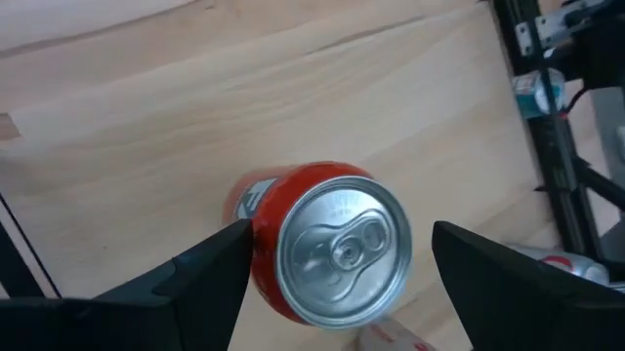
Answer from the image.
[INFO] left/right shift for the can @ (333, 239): 0.4 centimetres left
